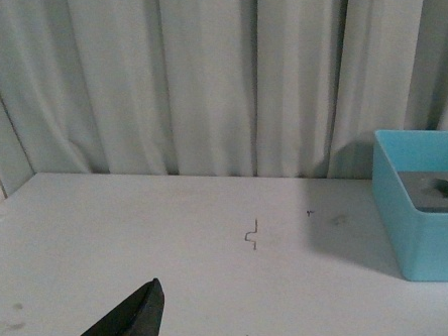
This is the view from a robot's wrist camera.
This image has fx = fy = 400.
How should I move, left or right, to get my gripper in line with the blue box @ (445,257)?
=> Confirmed: right.
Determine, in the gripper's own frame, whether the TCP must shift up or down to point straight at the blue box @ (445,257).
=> Shift down.
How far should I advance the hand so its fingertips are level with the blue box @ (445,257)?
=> That'd be 0.285 metres.
